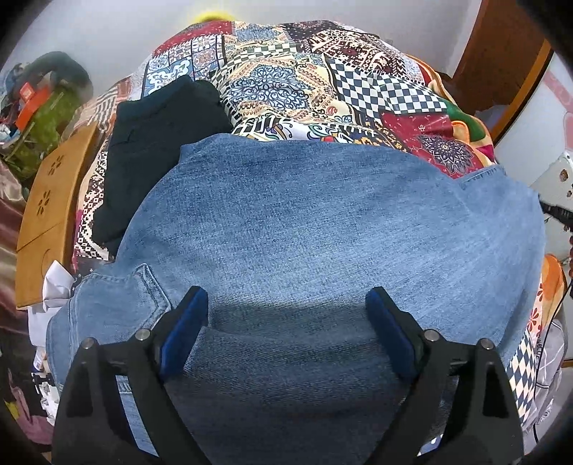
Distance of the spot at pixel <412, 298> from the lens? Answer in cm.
About 11.3 centimetres
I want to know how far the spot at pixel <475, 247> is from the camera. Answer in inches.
About 5.1 inches
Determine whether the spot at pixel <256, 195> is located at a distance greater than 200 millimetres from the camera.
No
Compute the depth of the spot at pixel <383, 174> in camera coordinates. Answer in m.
About 0.155 metres
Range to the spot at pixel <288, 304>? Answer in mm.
About 112 millimetres
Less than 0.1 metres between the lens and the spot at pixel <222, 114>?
No
